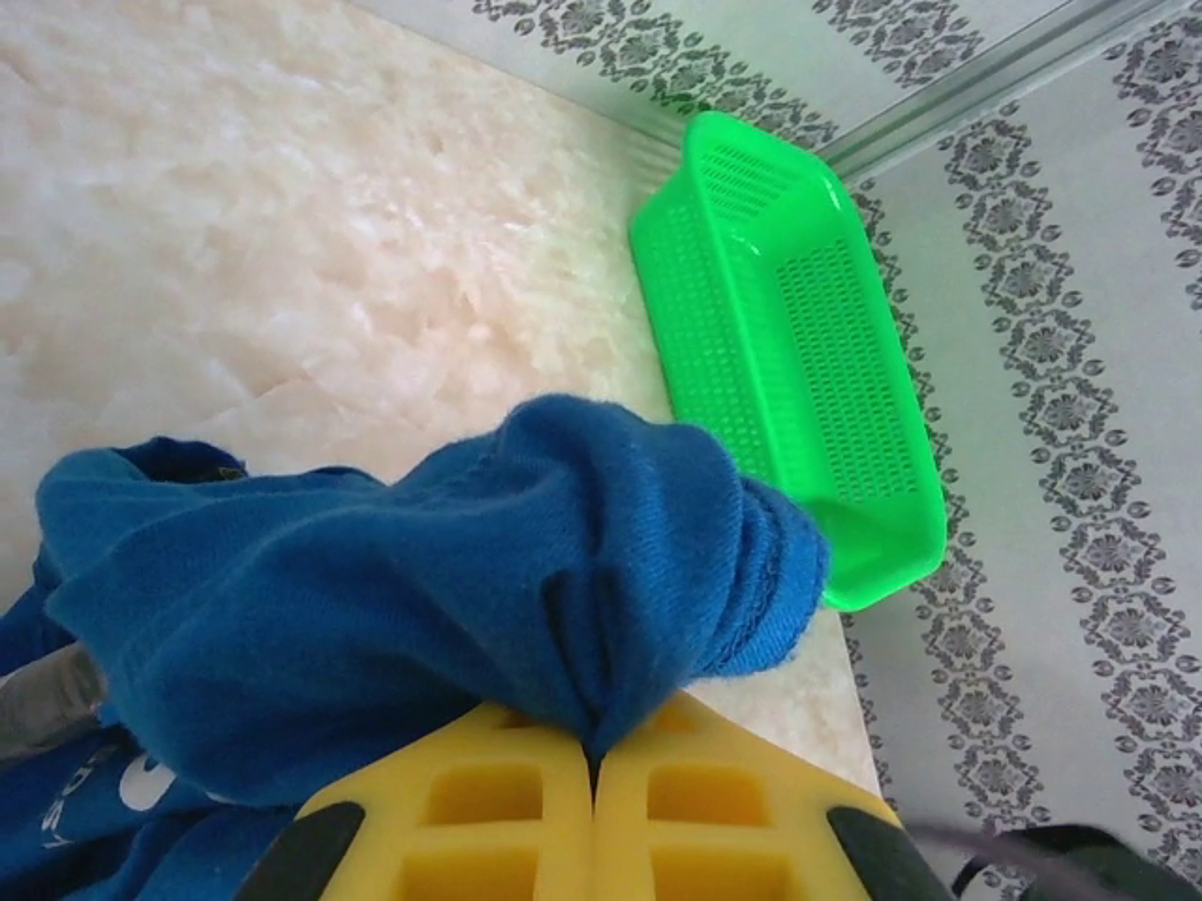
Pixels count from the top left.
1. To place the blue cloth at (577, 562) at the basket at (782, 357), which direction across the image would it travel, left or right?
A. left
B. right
B. right
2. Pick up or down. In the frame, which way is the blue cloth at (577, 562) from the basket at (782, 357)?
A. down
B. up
A. down
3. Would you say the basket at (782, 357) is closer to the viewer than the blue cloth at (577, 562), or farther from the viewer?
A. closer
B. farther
B. farther
